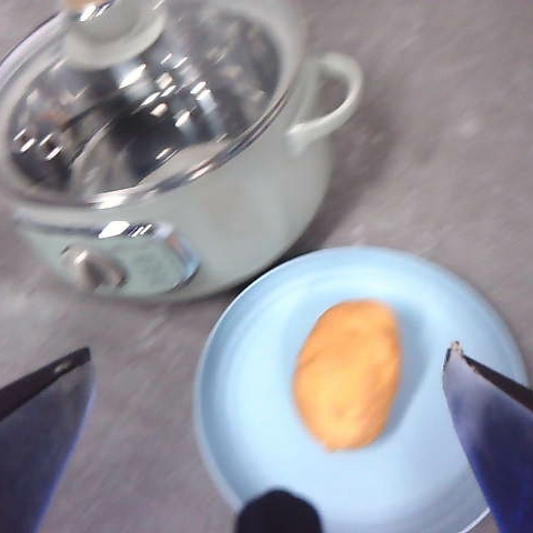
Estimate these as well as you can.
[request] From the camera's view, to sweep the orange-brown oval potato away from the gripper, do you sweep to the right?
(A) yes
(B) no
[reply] A
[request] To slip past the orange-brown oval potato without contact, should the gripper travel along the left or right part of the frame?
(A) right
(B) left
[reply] B
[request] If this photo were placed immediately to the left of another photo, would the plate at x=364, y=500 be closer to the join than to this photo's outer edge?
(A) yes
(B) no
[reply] A
